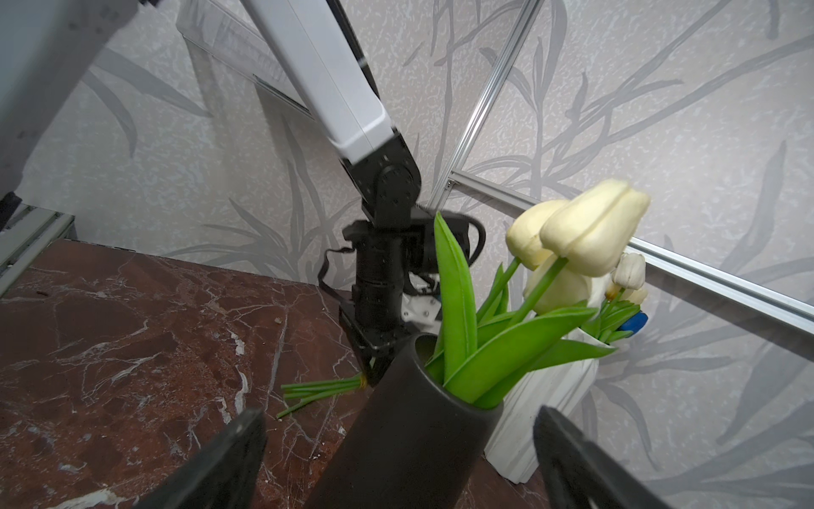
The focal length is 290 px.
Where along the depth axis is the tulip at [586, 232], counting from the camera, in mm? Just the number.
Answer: 145
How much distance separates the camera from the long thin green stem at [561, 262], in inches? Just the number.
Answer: 6.0
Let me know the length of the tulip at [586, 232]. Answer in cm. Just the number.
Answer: 4.8
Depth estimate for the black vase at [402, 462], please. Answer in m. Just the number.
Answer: 0.168
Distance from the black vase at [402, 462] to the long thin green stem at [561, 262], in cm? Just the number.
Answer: 13.9
